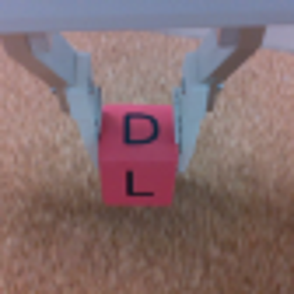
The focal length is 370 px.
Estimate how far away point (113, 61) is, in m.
0.28
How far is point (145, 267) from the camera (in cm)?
17.6
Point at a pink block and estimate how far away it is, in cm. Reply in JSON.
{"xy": [138, 148], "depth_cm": 17.4}
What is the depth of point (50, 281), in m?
0.17
